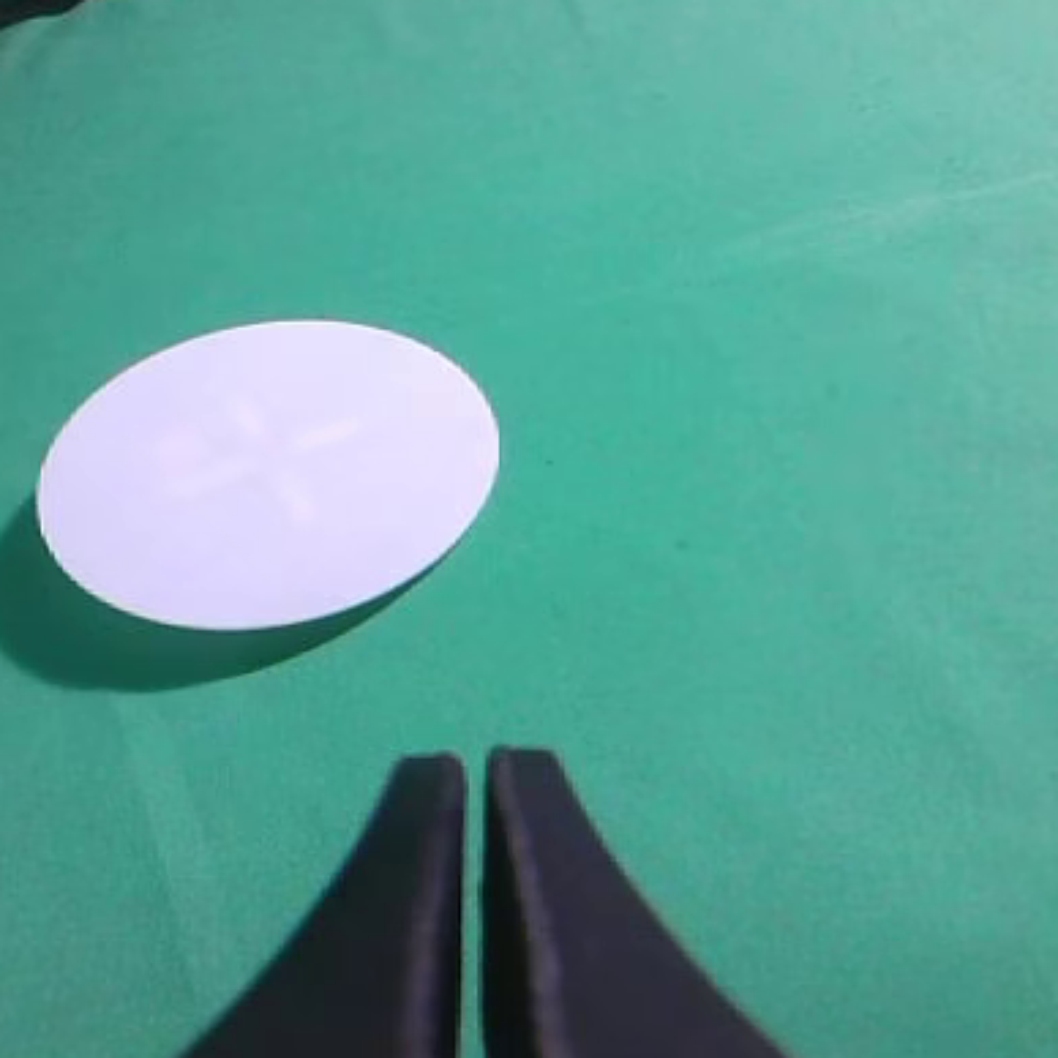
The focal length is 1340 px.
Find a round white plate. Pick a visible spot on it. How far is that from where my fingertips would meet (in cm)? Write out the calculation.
Where the fingertips would meet: pixel (481, 854), depth ≈ 12.0 cm
Round white plate: pixel (265, 478), depth ≈ 34.1 cm
Forward = object depth - fingertip depth = 34.1 - 12.0 = 22.1 cm
Right of the fingertips ≈ -5.1 cm
Down from the fingertips ≈ -3.7 cm
Straight-line distance = √(forward² + right² + down²) = √(22.1² + (-5.1)² + (-3.7)²) = 23.0 cm
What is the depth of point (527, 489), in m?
0.328
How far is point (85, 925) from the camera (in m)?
0.261
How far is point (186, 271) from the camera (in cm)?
44.4
